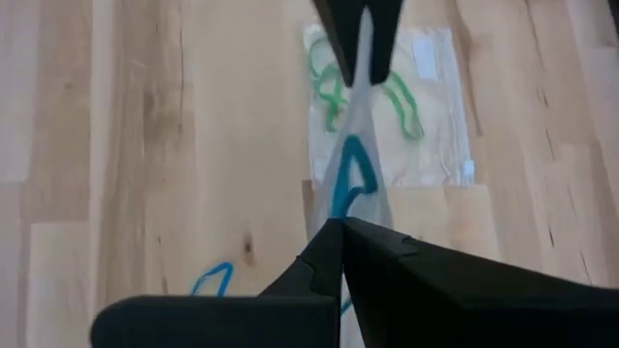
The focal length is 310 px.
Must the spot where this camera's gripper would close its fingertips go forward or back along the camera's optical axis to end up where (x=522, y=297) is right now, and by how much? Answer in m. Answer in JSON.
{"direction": "back", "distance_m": 0.067}

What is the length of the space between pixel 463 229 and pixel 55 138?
365 mm

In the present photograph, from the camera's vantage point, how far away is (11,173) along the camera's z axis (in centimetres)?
25.4

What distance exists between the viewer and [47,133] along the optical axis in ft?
0.862

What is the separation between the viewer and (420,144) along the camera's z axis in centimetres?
29.4

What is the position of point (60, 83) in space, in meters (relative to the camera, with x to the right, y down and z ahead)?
(-0.219, -0.080, 0.270)

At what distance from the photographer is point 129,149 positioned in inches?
10.52

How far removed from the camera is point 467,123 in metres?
0.303

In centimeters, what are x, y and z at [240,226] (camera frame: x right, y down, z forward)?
(-6.0, 4.3, 26.6)

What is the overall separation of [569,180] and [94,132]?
17.47 inches

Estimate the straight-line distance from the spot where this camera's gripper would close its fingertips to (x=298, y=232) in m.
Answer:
0.165

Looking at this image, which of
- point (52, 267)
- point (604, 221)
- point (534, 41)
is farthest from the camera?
point (534, 41)

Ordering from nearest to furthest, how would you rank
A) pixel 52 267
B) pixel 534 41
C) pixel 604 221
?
pixel 52 267
pixel 604 221
pixel 534 41

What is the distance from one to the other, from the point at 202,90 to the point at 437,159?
0.226m

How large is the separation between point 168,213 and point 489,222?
11.28 inches

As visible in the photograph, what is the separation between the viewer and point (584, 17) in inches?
13.34

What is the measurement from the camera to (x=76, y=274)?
0.812 ft

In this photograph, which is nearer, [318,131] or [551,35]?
[318,131]

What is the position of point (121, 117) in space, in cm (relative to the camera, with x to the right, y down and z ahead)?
(-16.6, -5.1, 27.1)

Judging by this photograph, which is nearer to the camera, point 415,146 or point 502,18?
point 415,146

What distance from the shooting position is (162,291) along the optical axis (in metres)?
0.252

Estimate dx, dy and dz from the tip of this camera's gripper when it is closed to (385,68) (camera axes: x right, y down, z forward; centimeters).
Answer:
(0.7, -4.5, -3.3)

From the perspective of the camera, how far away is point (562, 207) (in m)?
0.299

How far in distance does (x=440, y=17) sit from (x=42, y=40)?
0.377 m

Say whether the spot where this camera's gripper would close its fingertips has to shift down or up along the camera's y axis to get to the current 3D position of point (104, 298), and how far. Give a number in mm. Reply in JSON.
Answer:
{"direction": "down", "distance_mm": 79}

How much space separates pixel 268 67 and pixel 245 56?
0.024 meters

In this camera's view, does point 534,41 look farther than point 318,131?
Yes
